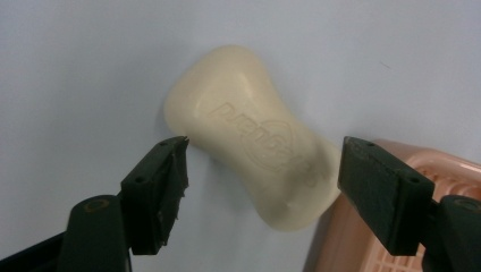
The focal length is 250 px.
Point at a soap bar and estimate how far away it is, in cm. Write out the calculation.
Pixel: (258, 141)
Edges: (189, 68), (327, 206)
Size in the image = sqrt((327 - 189)**2 + (206 - 68)**2) = 195 px
True size ~ 9.9 cm
Depth = focal length * true size / size in the image = 250 * 9.9 / 195 = 12.7 cm
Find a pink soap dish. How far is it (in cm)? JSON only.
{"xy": [357, 239], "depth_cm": 12.4}
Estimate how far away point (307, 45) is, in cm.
13.4
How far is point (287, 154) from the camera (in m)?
0.120
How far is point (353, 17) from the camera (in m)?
0.135
